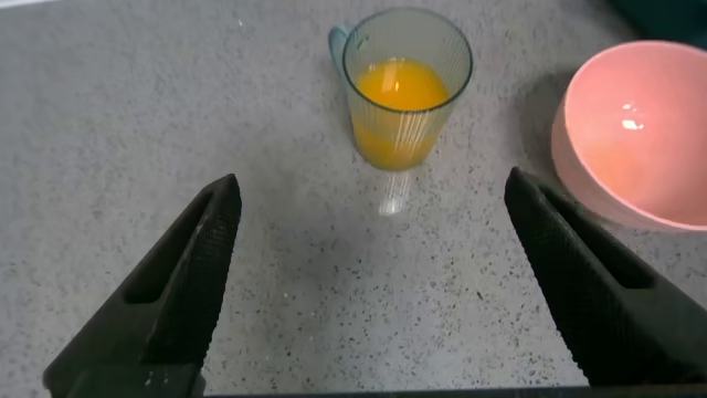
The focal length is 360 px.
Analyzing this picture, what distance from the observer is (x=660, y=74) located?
28.1 centimetres

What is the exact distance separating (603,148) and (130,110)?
1.454ft

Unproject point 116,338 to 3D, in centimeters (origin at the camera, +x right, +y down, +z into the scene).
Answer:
(-4.5, 2.8, 6.9)

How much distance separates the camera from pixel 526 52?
35.4 cm

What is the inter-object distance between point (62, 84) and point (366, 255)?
36.0 centimetres

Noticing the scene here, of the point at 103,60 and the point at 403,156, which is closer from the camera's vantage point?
the point at 403,156

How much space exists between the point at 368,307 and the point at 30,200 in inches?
12.69

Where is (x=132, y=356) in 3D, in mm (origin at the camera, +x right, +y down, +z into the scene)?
(-40, 30, 66)

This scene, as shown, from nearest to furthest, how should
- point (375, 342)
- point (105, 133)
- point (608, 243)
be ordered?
point (608, 243) → point (375, 342) → point (105, 133)

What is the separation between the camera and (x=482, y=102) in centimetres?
33.9

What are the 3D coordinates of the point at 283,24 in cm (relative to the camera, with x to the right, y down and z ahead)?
(-6.8, -18.5, 38.1)

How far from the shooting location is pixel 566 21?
1.194ft

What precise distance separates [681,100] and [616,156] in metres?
0.059

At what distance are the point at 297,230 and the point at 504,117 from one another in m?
0.217

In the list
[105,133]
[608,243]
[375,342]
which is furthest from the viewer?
[105,133]

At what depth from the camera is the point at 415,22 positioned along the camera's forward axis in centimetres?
24.9

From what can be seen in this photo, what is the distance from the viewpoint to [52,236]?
12.32 inches

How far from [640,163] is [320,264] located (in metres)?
0.284

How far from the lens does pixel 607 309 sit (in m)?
0.079

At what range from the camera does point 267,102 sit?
0.350 m

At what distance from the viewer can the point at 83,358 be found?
66 millimetres

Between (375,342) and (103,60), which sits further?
(103,60)

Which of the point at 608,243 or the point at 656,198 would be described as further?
the point at 656,198
